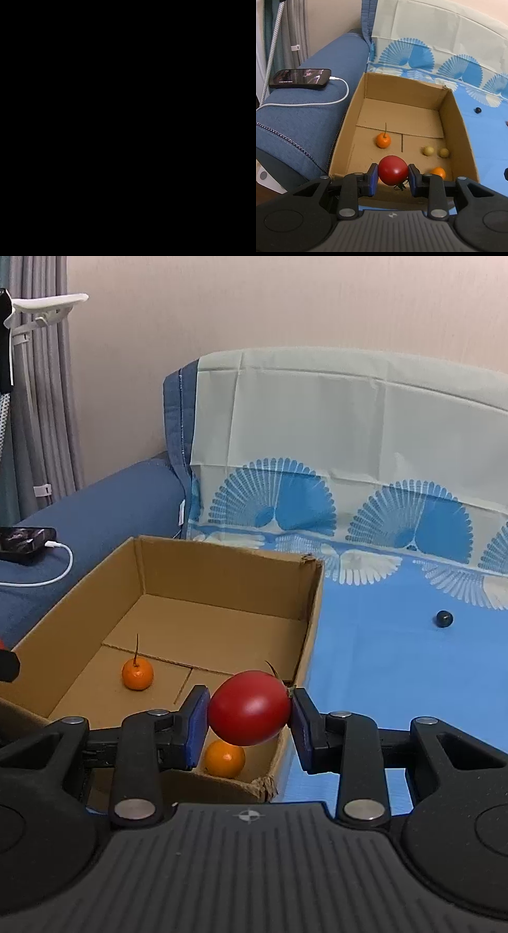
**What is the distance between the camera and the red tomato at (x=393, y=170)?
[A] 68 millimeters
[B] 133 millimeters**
B

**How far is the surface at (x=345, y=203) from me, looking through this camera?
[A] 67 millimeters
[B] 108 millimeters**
A

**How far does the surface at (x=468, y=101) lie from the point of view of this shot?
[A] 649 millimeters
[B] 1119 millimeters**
A

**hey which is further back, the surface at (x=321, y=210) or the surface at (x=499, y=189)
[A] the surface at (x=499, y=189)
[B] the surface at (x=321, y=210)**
A

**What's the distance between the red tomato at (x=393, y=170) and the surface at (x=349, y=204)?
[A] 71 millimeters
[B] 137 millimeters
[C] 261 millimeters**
A

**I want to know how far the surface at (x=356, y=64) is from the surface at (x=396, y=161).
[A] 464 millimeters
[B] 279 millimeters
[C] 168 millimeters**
A

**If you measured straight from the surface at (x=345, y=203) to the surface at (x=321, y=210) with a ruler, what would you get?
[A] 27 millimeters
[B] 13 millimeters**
B

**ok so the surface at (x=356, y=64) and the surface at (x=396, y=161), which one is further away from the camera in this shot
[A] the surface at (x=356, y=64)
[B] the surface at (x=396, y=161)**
A

